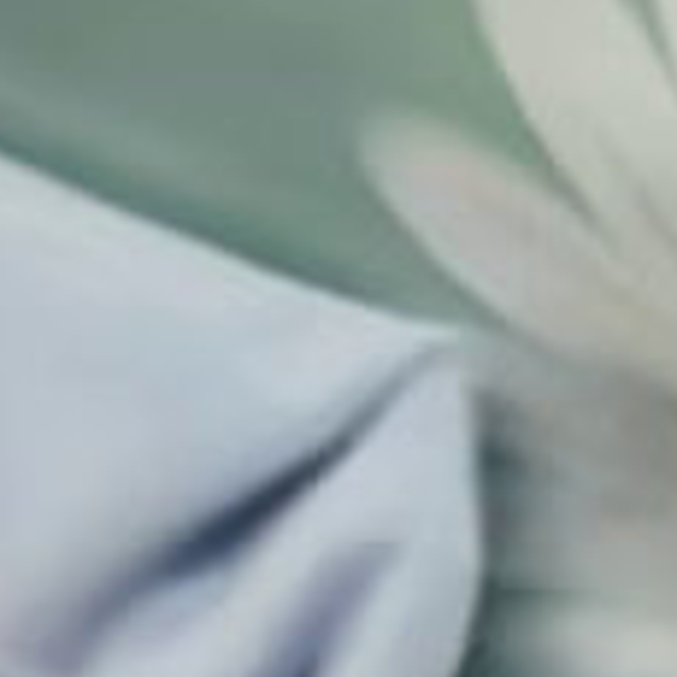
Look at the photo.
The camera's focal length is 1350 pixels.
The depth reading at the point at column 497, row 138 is 147 mm.
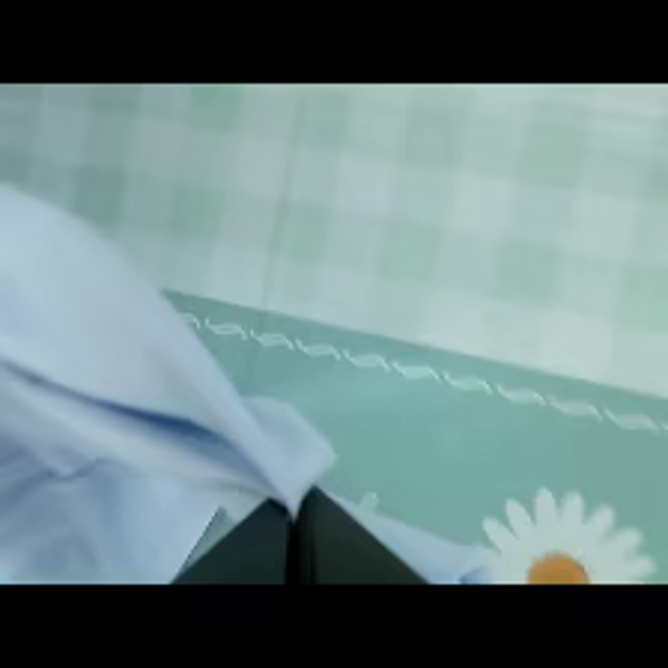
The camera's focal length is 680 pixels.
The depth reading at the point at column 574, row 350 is 449 mm.
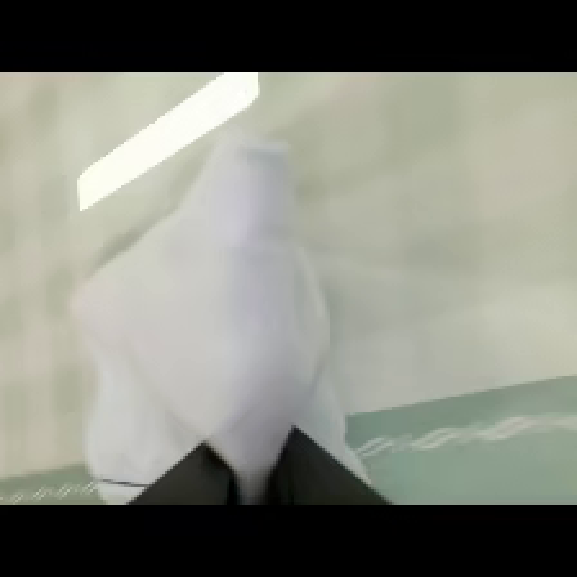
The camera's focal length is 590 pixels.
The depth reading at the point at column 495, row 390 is 273 mm.
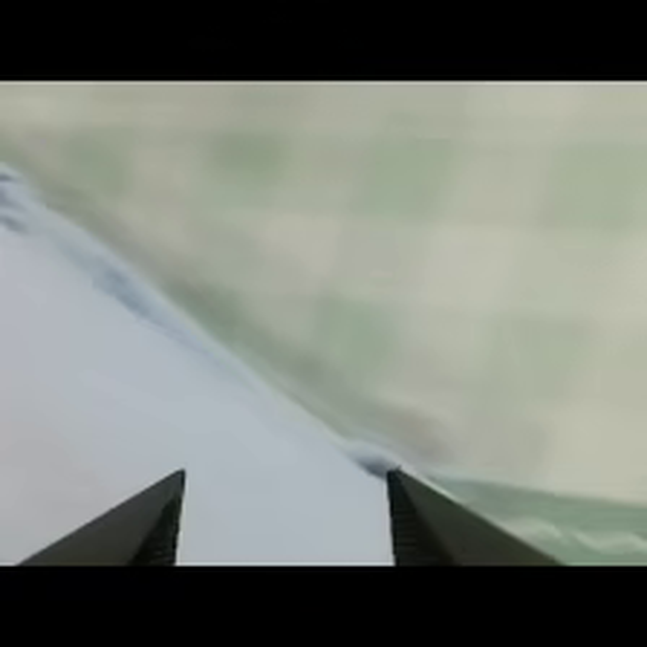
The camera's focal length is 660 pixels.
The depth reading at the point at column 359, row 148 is 297 mm.
